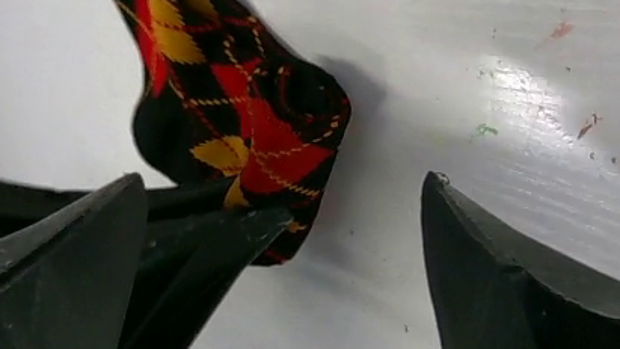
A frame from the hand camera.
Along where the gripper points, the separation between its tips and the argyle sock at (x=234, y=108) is 8.5 cm.
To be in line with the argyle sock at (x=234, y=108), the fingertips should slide 2.4 cm left.
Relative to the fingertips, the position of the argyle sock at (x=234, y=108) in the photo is higher.
